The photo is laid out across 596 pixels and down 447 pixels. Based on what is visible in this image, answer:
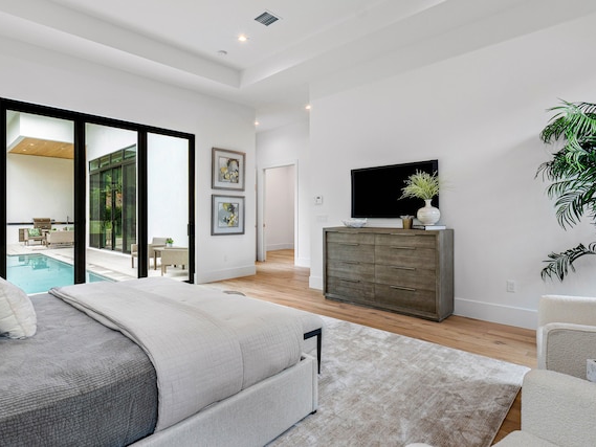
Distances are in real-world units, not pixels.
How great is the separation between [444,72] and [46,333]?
4.42 m

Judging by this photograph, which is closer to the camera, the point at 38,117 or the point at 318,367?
the point at 318,367

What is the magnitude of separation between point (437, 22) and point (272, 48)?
207 cm

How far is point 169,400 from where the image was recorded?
1.24 meters

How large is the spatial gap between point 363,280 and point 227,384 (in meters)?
3.05

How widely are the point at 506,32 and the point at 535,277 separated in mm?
2525

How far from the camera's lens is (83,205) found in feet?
14.3

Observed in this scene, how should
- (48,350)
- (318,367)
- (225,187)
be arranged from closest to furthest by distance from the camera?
(48,350)
(318,367)
(225,187)

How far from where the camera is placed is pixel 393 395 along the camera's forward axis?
214cm

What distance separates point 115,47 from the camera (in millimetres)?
3941

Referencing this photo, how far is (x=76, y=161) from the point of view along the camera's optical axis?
14.0 ft

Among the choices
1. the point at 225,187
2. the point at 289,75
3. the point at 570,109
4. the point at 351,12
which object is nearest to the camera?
the point at 570,109

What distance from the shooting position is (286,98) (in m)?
5.95

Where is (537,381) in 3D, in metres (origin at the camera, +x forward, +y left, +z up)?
(1.15, -0.80, -0.53)

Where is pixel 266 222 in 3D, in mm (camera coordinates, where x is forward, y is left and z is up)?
(10218, 959, 31)

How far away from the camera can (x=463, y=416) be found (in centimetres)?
194

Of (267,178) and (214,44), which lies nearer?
(214,44)

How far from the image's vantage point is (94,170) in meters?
4.50

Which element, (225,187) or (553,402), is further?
(225,187)

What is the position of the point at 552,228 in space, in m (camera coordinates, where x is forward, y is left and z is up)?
(3.34, -2.45, -0.05)

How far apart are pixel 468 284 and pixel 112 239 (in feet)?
15.2

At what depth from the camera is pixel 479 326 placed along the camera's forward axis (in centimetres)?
355

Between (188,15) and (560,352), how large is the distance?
4.41 metres
